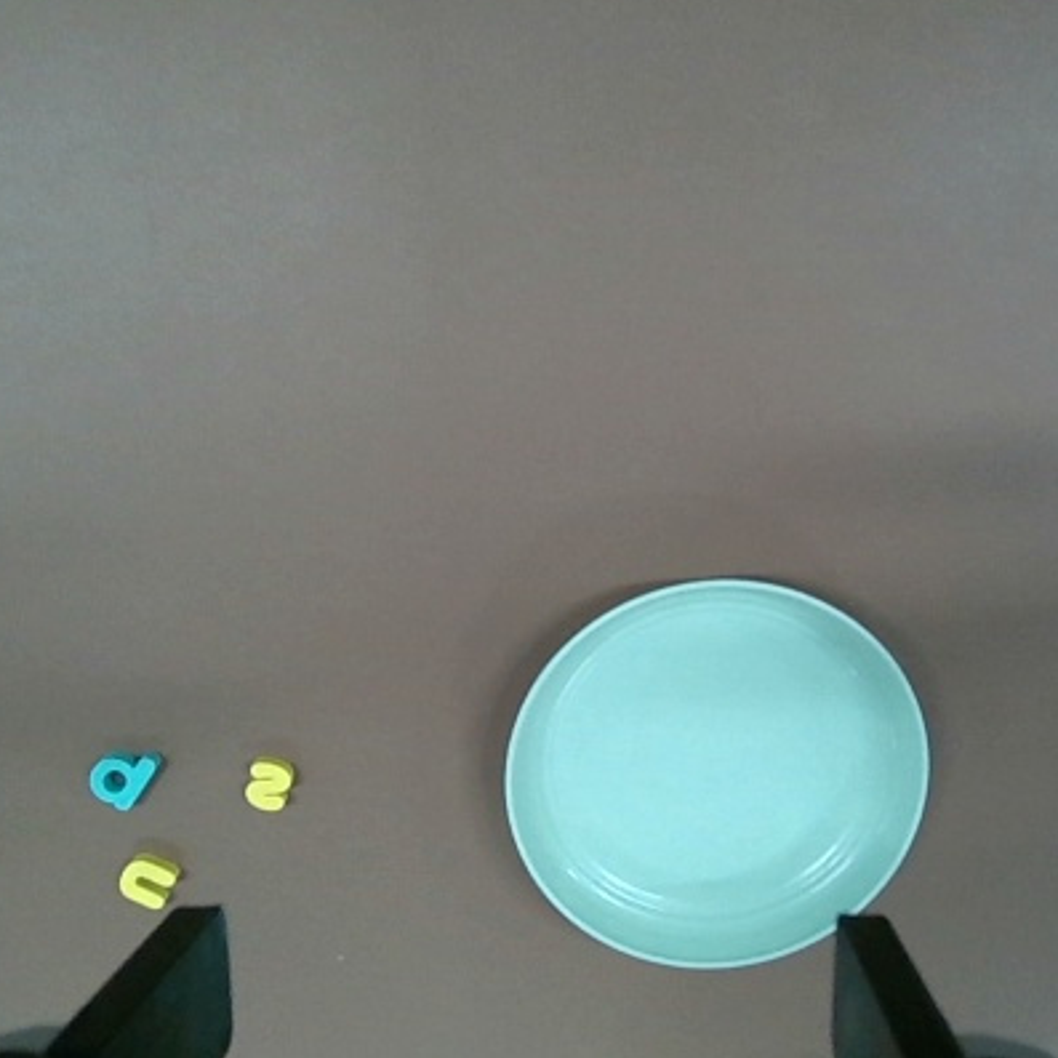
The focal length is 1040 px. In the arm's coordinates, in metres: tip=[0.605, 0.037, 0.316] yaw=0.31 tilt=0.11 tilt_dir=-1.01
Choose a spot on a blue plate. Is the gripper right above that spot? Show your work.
Blue plate: at (718, 755)
Spot straight below the gripper: (559, 541)
Offset right in the picture ≈ 0.074 m
Offset up in the picture ≈ -0.107 m
Picture right, in the arm's axes = (cos(yaw), sin(yaw)) = (cos(0.31), sin(0.31)) = (0.952, 0.305)
Picture up, in the arm's axes = (-sin(yaw), cos(yaw)) = (-0.305, 0.952)
Move = offset right × picture right + offset up × picture up = 0.074 × (0.952, 0.305) + (-0.107) × (-0.305, 0.952) = (0.103, -0.079) m
Target = tip + move = (0.605, 0.037) + (0.103, -0.079) = (0.708, -0.042) m
Distance to move = √(0.103² + (-0.079)²) = 0.130 m
Lined up (within 0.02 m)? 0.130 ≥ 0.02, so no
